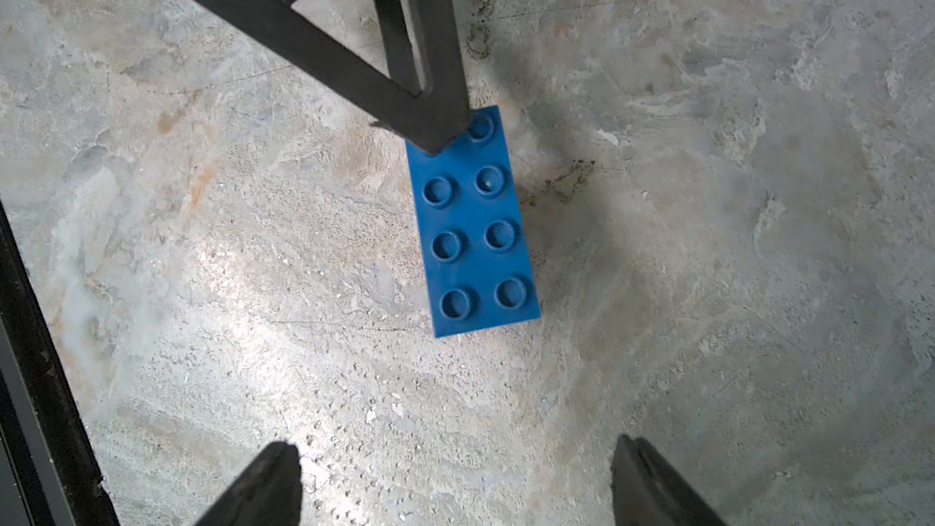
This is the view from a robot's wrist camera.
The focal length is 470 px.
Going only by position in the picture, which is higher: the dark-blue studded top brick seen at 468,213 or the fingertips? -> the dark-blue studded top brick seen at 468,213
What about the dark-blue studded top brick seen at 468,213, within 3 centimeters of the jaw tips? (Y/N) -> N
